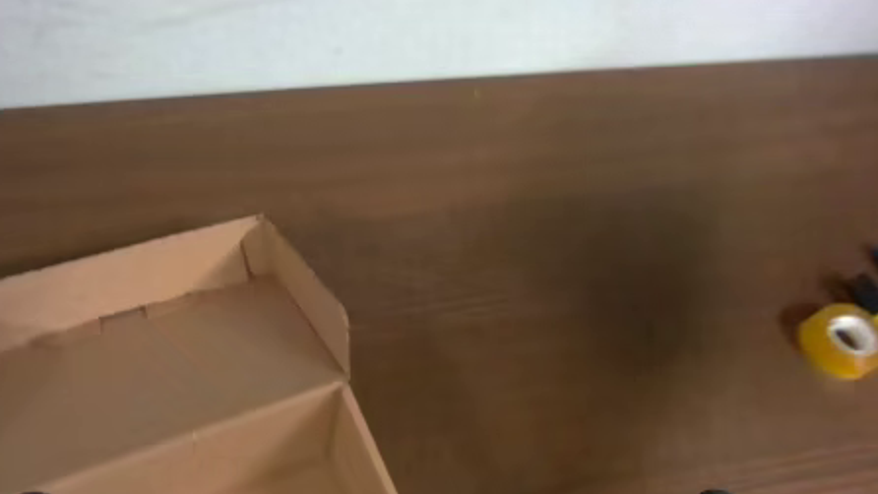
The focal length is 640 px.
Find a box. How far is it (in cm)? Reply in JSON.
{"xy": [117, 380], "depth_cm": 33.7}
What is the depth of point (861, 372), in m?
0.464
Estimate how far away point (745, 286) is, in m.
0.504
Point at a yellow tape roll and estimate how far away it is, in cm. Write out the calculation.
Pixel: (839, 341)
Edges: (821, 309), (860, 377)
Size in pixels = sqrt((860 - 821)^2 + (377 - 309)^2) = 78 px
Real size ≈ 5.5 cm
Depth = focal length * real size / size in pixels = 640 * 5.5 / 78 = 45.1 cm
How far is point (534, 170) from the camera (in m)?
0.542
